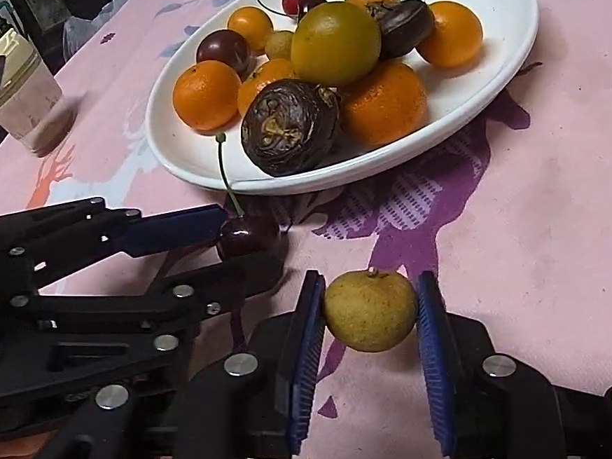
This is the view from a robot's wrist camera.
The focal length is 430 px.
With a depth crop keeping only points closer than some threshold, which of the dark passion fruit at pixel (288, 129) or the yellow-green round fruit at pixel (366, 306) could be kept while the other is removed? The yellow-green round fruit.
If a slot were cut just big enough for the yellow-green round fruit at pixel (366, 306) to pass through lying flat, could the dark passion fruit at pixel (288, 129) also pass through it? No.
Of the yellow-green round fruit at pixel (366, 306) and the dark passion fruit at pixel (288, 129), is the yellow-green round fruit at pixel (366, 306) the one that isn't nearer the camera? No.
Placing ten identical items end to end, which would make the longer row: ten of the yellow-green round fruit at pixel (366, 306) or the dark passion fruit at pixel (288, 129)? The dark passion fruit.
